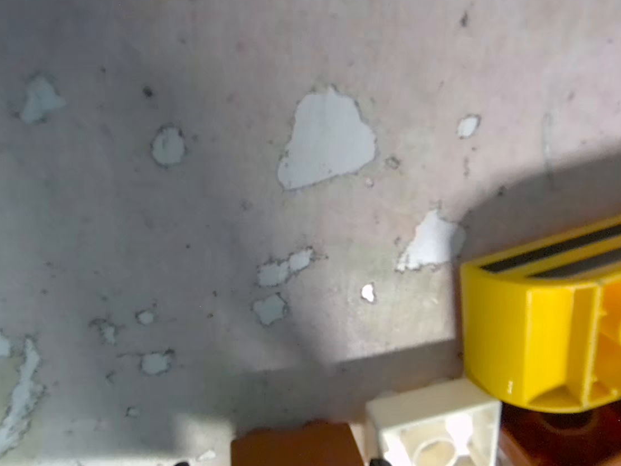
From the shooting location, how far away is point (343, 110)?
0.080m

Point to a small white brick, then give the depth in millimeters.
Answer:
[436, 439], 96 millimeters

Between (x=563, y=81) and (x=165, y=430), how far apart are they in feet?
0.399

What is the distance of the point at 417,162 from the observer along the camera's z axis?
0.284 feet

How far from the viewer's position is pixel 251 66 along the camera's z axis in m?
0.073

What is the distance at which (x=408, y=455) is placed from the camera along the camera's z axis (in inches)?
3.79

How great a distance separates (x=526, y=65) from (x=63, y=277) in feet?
0.352

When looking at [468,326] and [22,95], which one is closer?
[22,95]

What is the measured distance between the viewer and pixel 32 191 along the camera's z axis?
0.071 meters

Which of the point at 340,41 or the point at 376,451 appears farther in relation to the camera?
the point at 376,451

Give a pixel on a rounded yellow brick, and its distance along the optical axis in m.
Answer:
(540,323), 0.082 m

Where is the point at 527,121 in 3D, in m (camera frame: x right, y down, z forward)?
(0.048, -0.023, 0.089)

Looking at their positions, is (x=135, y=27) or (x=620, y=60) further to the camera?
(x=620, y=60)

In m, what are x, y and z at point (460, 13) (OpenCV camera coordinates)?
(0.029, -0.040, 0.079)

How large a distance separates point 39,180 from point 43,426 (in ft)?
0.192

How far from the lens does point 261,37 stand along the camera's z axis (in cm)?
7.2

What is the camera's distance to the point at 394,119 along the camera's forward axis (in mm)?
83

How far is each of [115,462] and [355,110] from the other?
0.336ft

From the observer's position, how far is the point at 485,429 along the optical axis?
9.8cm
